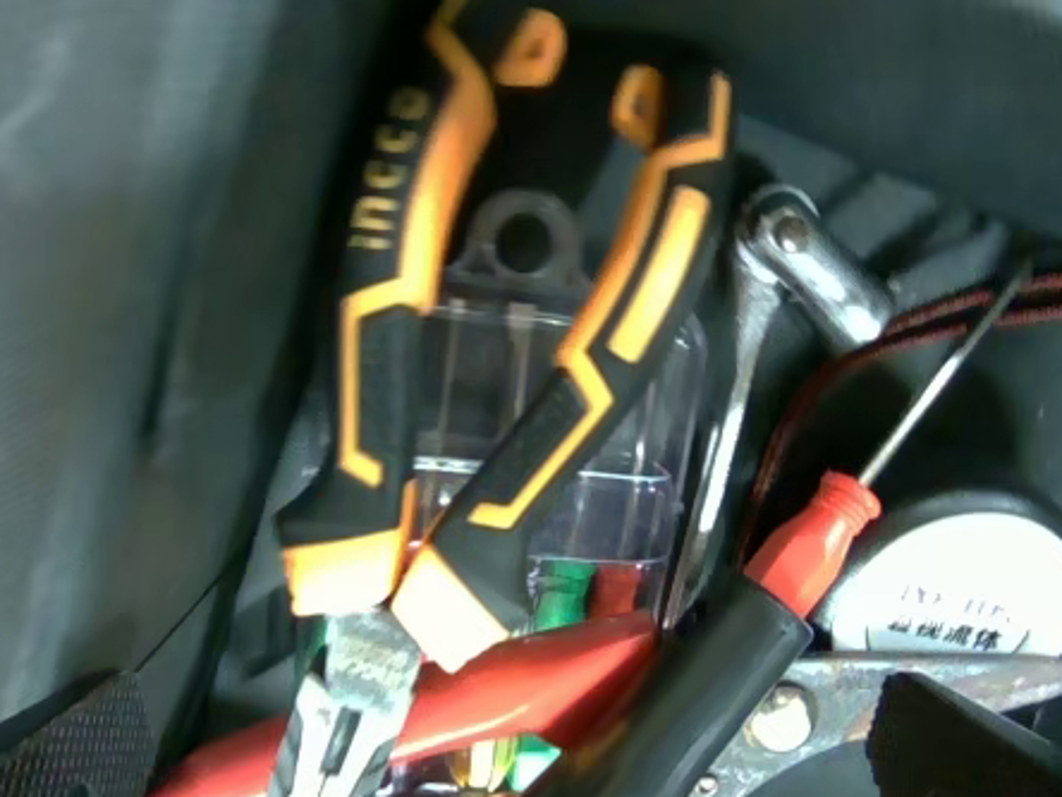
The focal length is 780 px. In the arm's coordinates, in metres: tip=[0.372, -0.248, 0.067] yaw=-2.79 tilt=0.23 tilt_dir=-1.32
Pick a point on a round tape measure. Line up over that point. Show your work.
Round tape measure: at (974, 587)
Where the gripper would land: (504, 624)
Gap right in the picture ~ 0.083 m
Gap up in the picture ~ -0.002 m
Picture right, in the arm's axes = (cos(yaw), sin(yaw)) = (cos(-2.79), sin(-2.79)) = (-0.939, -0.344)
Picture up, in the arm's axes = (-sin(yaw), cos(yaw)) = (0.344, -0.939)
Move = gap right * picture right + gap up * picture up = 0.083 * (-0.939, -0.344) + (-0.002) * (0.344, -0.939) = (-0.079, -0.027) m
Goal = tip + move = (0.372, -0.248) + (-0.079, -0.027) = (0.293, -0.275) m
Length of the move = sqrt((-0.079)**2 + (-0.027)**2) = 0.083 m
Lined up already (within 0.02 m)? 0.083 >= 0.02, so no
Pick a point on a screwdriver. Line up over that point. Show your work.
Screwdriver: at (816, 527)
Where the gripper would land: (504, 624)
Gap right in the picture ~ 0.053 m
Gap up in the picture ~ 0.010 m
Picture right, in the arm's axes = (cos(yaw), sin(yaw)) = (cos(-2.79), sin(-2.79)) = (-0.939, -0.344)
Picture up, in the arm's axes = (-sin(yaw), cos(yaw)) = (0.344, -0.939)
Move = gap right * picture right + gap up * picture up = 0.053 * (-0.939, -0.344) + 0.010 * (0.344, -0.939) = (-0.046, -0.028) m
Goal = tip + move = (0.372, -0.248) + (-0.046, -0.028) = (0.326, -0.276) m
Length of the move = sqrt((-0.046)**2 + (-0.028)**2) = 0.054 m
Lined up already (within 0.02 m)? 0.054 >= 0.02, so no
